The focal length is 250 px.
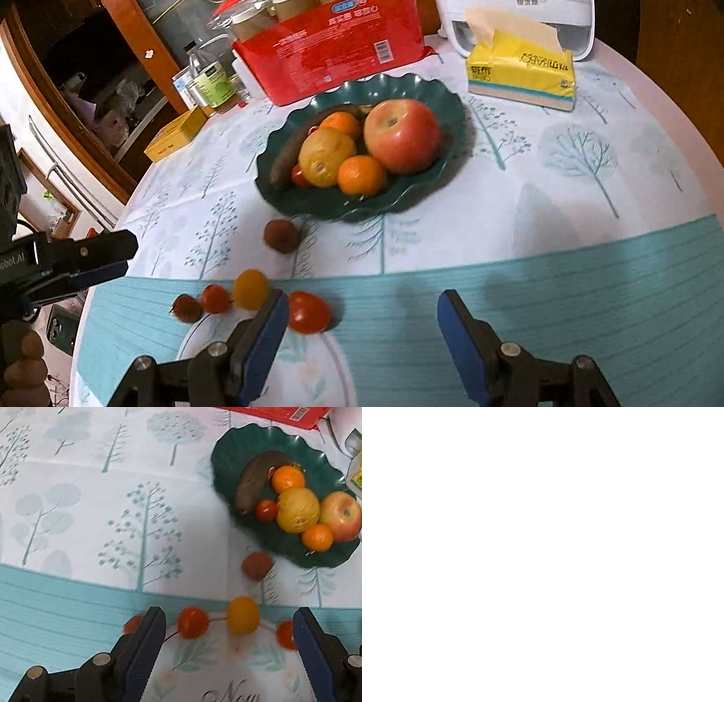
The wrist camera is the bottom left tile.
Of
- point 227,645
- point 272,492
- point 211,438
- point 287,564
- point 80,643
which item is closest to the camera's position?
point 80,643

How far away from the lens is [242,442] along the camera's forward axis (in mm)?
321

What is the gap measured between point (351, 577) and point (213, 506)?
21.8cm

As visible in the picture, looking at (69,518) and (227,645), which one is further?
(69,518)

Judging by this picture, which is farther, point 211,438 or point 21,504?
point 211,438

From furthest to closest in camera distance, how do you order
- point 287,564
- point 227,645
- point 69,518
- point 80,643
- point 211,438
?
point 211,438
point 287,564
point 69,518
point 227,645
point 80,643

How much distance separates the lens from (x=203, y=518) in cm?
27.5

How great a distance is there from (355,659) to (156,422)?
0.368 m

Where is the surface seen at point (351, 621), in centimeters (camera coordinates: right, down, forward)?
(21.8, 9.1, 25.5)

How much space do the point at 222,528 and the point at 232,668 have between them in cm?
15.2

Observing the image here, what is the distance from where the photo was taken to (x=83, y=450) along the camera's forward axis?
285 millimetres

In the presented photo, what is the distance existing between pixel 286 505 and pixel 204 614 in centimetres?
14.8

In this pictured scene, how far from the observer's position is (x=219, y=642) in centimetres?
22.4

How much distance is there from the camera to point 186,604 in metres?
0.233

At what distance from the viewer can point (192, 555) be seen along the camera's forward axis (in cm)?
25.5

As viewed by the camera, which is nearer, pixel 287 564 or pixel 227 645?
pixel 227 645

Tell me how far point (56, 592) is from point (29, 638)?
55 mm

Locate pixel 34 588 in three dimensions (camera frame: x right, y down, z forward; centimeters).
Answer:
(-14.7, 3.3, 21.2)

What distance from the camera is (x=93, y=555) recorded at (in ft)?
0.774

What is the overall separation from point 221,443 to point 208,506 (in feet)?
0.314

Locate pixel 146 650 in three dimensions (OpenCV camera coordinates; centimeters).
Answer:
(-1.5, 3.8, 9.2)

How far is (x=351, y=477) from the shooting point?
0.346 meters

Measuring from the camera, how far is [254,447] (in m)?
0.330
